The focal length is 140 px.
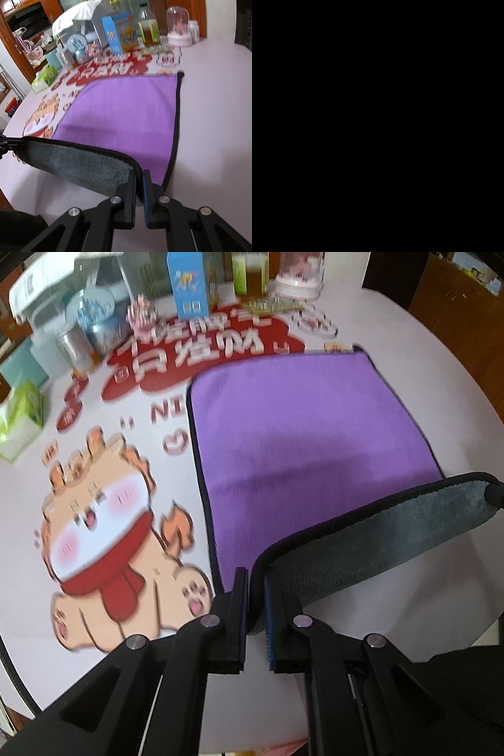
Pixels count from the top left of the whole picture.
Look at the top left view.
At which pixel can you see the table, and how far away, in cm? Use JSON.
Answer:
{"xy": [237, 123], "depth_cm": 19.4}

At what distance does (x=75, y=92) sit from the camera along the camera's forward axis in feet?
1.356

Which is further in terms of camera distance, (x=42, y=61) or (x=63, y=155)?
(x=42, y=61)

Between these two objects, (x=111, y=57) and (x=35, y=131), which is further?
(x=111, y=57)

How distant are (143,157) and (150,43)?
47.3cm

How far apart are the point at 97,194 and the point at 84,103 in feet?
0.777

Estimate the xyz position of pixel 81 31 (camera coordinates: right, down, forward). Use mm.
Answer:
(-236, -484, 531)

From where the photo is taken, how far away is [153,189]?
85 mm

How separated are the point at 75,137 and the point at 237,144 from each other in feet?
1.053

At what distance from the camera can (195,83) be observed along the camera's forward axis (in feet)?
0.944

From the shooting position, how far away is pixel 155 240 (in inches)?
5.16

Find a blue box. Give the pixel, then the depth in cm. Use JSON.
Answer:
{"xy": [119, 34], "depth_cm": 43.5}

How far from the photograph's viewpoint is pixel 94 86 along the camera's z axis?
386 millimetres

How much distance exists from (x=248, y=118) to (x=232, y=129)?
0.059 m

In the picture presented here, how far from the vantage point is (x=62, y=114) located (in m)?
0.360

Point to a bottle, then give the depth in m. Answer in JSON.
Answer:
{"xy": [149, 26], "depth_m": 0.407}

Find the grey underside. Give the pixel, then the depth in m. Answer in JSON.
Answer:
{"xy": [76, 160], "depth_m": 0.160}

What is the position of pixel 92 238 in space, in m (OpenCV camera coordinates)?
(-0.016, 0.048, 0.042)

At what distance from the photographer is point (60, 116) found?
358mm

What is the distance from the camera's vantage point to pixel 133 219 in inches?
2.36

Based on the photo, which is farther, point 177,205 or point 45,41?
point 45,41
